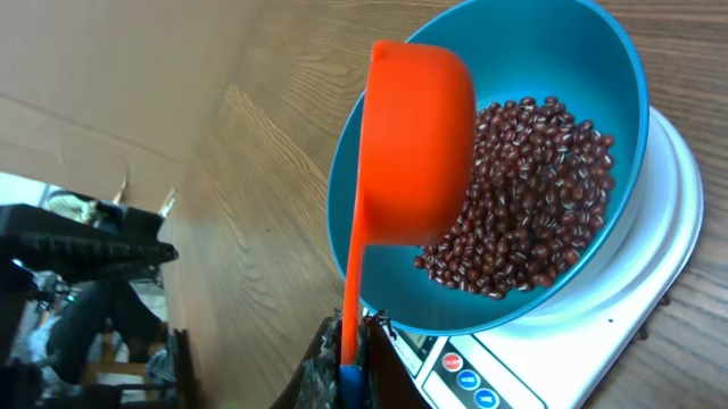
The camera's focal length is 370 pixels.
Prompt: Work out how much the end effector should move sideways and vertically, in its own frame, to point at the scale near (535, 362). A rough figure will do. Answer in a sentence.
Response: The sideways and vertical offset from the gripper's axis to the scale near (535, 362) is 4 inches to the right and 3 inches down.

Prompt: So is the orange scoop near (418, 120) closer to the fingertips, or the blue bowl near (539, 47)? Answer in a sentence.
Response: Considering the orange scoop near (418, 120) and the blue bowl near (539, 47), the one nearest the gripper tips turns out to be the orange scoop.

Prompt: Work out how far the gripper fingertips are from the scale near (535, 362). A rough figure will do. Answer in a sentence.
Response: The straight-line distance between the gripper tips and the scale near (535, 362) is 6 inches.

